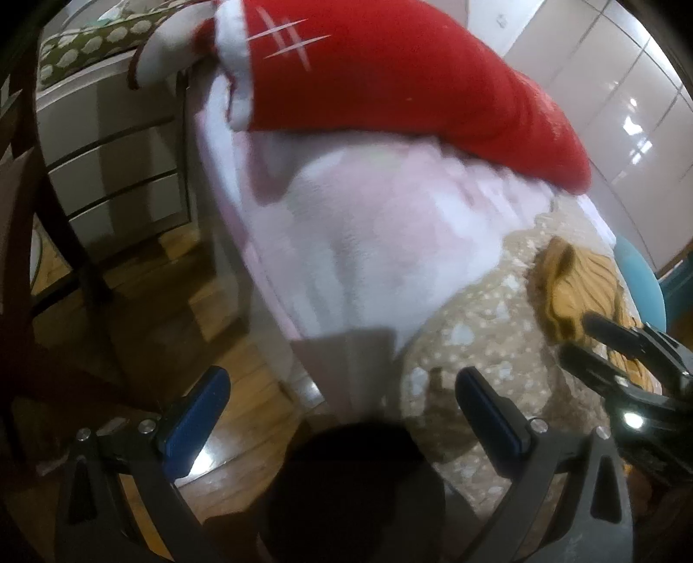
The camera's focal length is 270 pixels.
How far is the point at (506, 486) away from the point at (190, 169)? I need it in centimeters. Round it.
approx. 71 centimeters
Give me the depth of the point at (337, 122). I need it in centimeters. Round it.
approx. 14 centimeters
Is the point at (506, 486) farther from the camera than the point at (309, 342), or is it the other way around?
the point at (309, 342)
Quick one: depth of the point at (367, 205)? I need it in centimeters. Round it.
approx. 16 centimeters
